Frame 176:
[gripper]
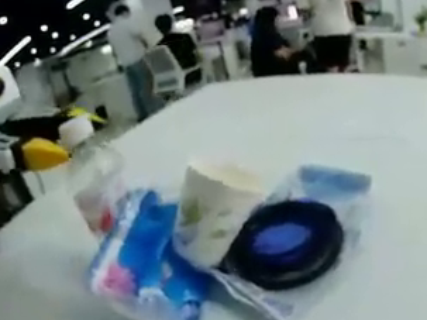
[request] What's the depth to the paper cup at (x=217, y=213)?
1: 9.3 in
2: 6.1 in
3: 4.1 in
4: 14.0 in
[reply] 1
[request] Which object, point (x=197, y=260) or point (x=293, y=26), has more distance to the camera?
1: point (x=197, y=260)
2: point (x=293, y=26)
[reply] 2
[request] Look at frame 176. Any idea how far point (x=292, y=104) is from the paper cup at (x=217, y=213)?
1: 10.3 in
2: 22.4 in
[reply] 2
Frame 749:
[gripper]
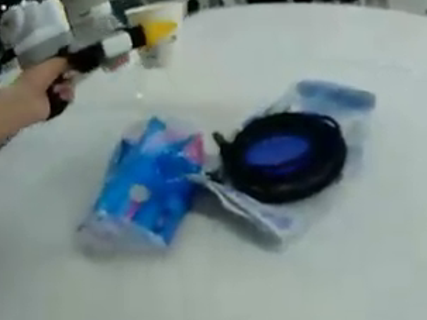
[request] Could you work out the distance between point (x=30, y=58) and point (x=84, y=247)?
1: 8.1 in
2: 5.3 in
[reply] 1
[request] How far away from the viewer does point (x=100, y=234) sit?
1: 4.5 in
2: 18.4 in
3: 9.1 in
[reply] 3
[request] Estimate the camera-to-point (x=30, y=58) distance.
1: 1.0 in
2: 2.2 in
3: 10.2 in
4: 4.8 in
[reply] 3
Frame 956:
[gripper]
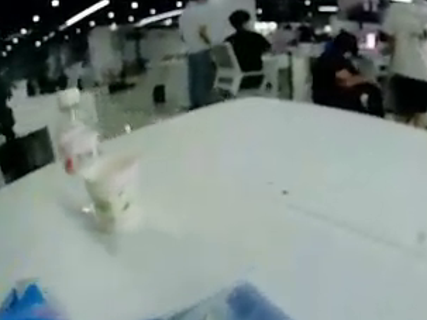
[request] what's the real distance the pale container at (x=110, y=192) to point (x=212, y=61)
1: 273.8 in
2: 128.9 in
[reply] 2
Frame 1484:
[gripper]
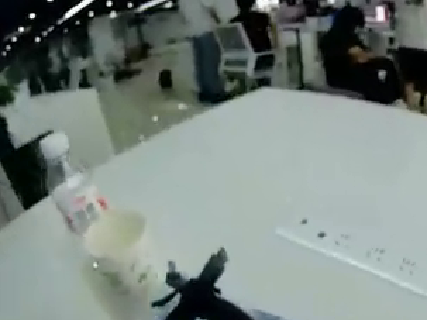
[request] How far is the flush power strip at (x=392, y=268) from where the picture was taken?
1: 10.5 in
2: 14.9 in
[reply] 1
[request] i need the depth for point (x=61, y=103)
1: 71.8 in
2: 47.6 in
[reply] 1
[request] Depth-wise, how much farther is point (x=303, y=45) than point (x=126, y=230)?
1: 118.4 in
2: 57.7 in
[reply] 1
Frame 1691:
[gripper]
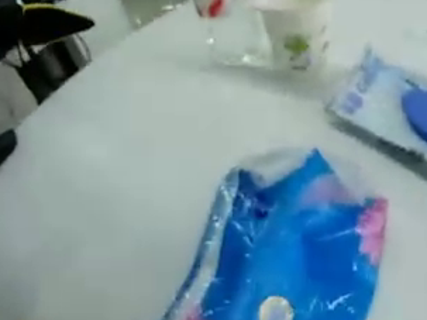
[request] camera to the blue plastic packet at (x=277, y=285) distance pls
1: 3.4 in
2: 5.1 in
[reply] 2
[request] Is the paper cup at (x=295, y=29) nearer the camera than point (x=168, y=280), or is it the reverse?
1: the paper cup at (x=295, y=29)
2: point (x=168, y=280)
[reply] 2
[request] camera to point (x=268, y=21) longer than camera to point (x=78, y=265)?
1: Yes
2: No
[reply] 1
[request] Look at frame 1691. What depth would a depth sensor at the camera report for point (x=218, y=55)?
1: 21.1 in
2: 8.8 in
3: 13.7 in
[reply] 3
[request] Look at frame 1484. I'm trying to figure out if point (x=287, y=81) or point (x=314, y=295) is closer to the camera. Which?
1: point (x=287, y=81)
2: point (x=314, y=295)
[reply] 2
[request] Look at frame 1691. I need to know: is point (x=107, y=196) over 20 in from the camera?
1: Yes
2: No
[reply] 2
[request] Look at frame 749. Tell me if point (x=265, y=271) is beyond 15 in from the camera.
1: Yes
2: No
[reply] 2
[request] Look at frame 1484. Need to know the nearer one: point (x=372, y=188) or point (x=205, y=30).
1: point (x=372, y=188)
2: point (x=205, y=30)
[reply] 1
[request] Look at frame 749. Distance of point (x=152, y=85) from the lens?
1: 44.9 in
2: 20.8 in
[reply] 2
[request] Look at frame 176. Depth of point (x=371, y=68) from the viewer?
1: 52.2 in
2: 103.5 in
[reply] 2
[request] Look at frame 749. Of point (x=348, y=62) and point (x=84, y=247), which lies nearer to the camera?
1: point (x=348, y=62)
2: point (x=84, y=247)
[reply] 2
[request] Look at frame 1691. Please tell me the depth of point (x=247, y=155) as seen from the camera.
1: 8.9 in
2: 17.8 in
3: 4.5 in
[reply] 1
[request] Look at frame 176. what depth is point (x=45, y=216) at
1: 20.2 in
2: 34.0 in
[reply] 1
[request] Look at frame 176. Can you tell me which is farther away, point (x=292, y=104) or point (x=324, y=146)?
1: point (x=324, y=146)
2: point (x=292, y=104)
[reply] 2
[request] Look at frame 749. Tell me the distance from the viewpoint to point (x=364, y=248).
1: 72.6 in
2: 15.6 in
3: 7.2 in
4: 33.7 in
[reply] 3
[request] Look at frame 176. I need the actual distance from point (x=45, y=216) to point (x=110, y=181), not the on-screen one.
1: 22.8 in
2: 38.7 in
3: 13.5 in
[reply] 3
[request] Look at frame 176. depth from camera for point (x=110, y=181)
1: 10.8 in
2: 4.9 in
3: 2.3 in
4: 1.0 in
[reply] 1
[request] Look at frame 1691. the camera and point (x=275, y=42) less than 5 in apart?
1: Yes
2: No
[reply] 2
